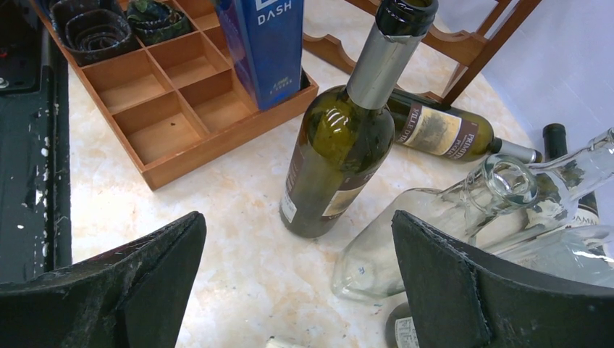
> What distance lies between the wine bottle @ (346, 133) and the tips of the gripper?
I'd put it at 10 cm.
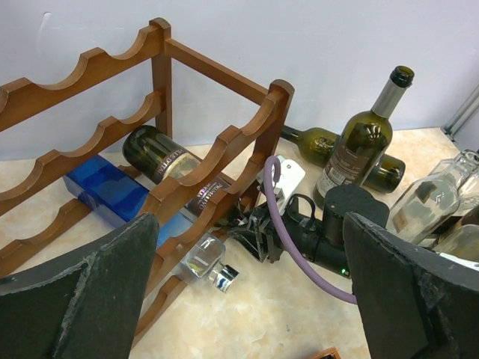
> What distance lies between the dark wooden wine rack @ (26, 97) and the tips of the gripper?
I'd put it at 32 cm.
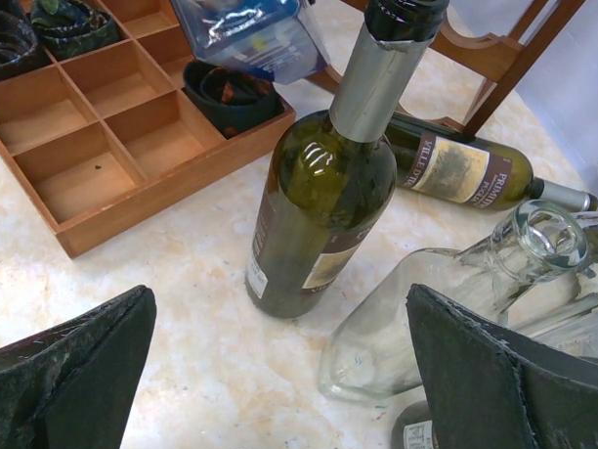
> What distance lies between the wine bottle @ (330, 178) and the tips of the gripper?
I'd put it at 9 cm.
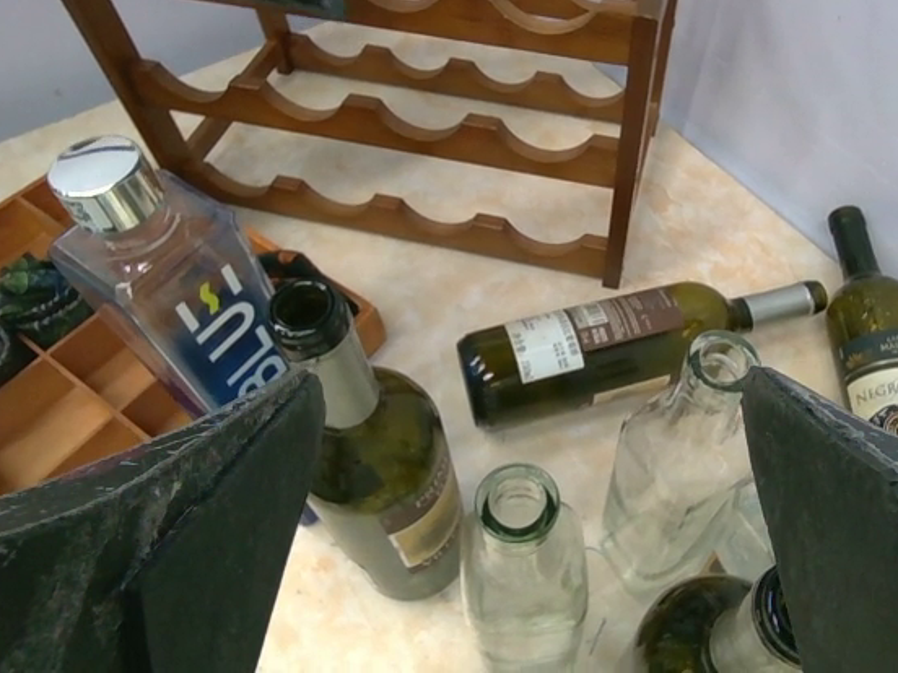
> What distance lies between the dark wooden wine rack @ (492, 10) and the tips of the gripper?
I'd put it at 35 cm.
